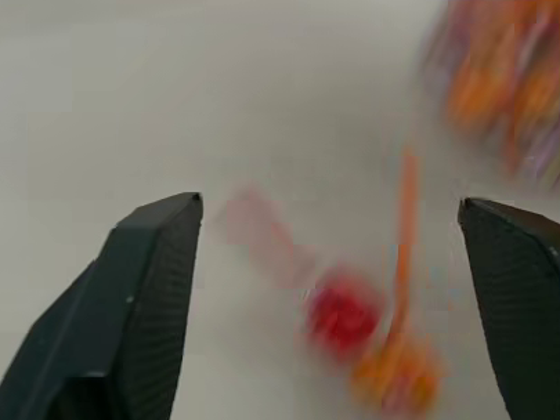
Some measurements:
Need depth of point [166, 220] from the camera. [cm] Looks like 8.1 centimeters.
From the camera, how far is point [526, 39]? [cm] Its depth is about 21.0 centimeters.
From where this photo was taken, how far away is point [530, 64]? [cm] It's 21.4 centimeters away.
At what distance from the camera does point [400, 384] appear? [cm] Looks like 15.7 centimeters.
